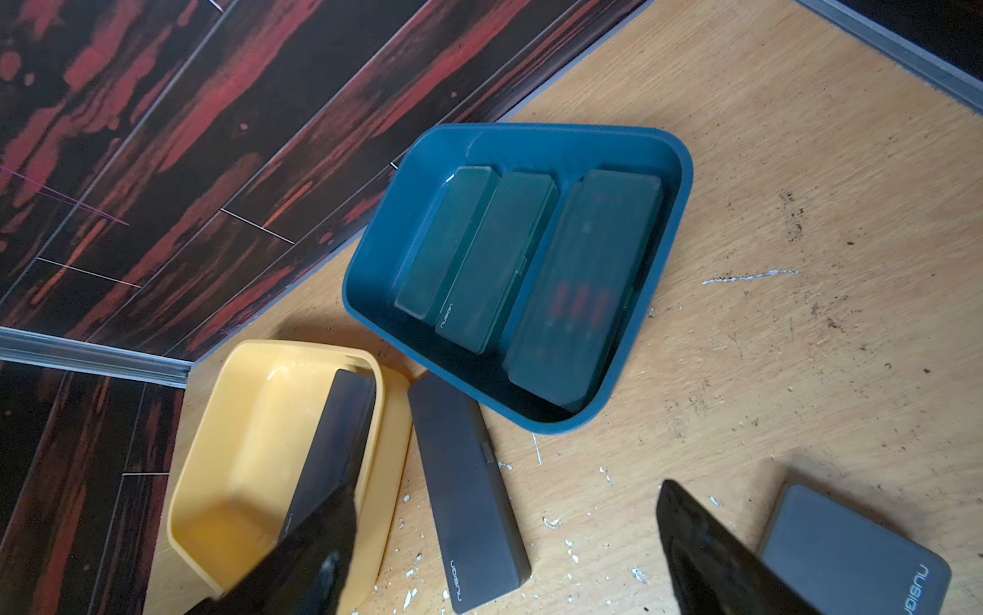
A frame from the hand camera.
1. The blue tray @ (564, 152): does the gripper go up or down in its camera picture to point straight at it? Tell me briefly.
Shift up.
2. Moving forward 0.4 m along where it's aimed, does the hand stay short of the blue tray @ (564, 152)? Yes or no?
no
